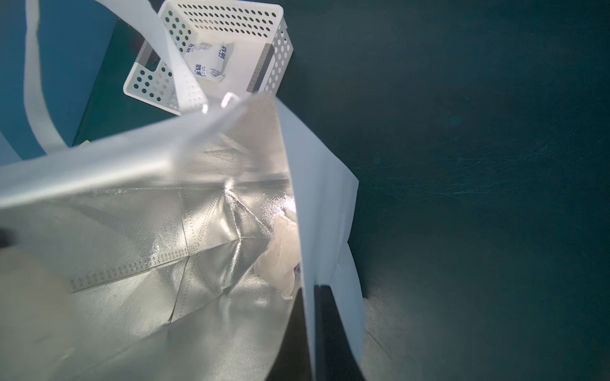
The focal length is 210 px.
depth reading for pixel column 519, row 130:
11 in
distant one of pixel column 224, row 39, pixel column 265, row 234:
Pixel column 224, row 39
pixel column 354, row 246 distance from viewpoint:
13 in
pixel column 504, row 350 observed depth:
10 in
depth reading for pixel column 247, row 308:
12 in
